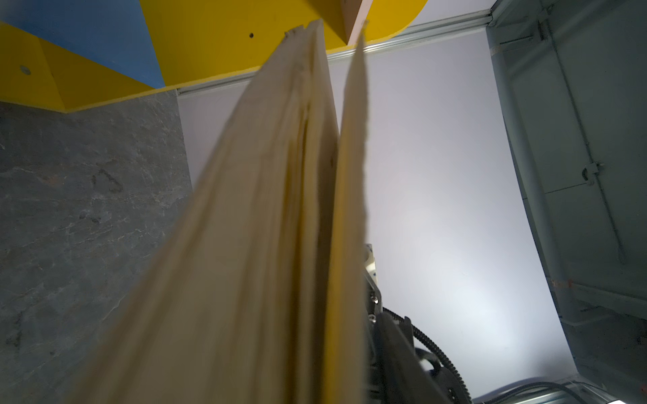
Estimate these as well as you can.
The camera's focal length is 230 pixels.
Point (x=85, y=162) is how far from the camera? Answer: 32.4 centimetres.
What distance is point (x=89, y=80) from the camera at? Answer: 29.5 centimetres.
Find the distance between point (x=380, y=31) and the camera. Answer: 30.7 centimetres.
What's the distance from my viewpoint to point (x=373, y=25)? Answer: 30.4 centimetres.
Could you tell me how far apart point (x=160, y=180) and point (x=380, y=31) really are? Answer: 48.0 centimetres.
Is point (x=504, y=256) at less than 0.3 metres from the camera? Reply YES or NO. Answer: NO.
